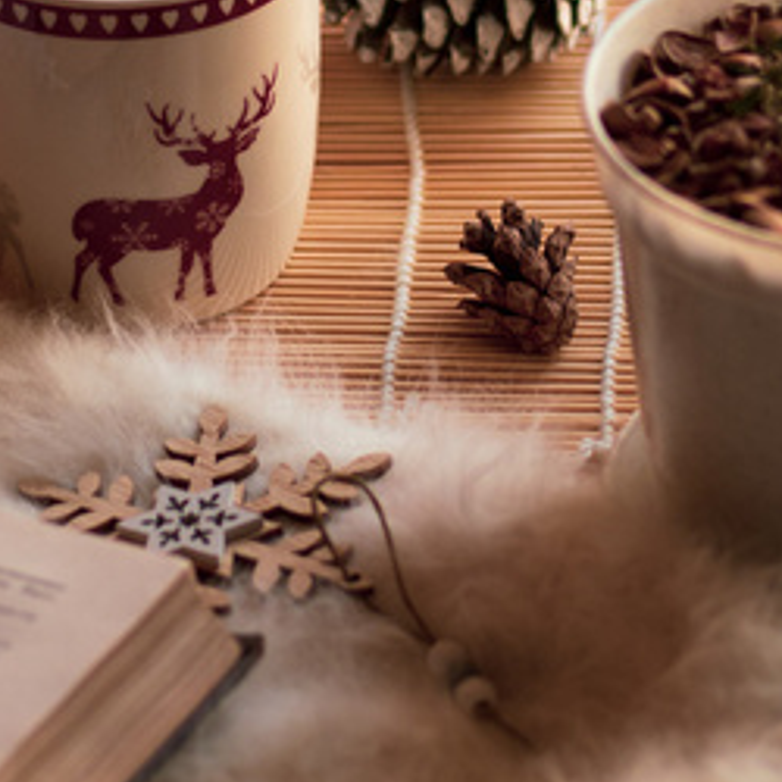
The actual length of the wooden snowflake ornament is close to 7 centimetres.
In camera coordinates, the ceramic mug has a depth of 72 centimetres.
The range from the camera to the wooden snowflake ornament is 71 centimetres.
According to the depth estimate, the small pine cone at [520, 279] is 76 centimetres from the camera.
